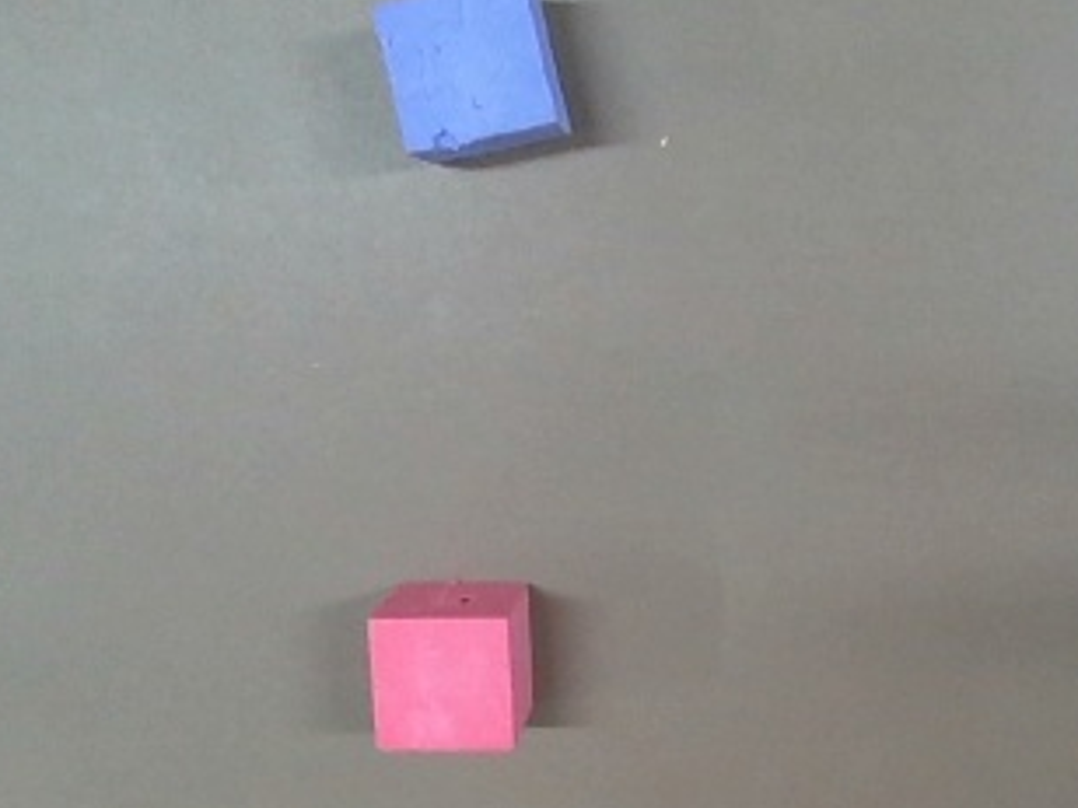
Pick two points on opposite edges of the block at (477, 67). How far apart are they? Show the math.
True span: about 6.3 cm
Opposite edges: (393, 87), (550, 51)
Apparent span = sqrt((550 - 393)^2 + (87 - 51)^2) = 161 px
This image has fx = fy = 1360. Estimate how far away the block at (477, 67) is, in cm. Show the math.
Depth = focal length * true span / apparent span = 1360 * 6.3 / 161 = 53.2 cm
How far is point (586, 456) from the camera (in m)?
0.61
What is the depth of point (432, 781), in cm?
64.3
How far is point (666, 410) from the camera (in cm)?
60.9
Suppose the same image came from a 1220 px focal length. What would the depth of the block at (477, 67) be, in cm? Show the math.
Depth = focal length * true span / apparent span = 1220 * 6.3 / 161 = 47.7 cm
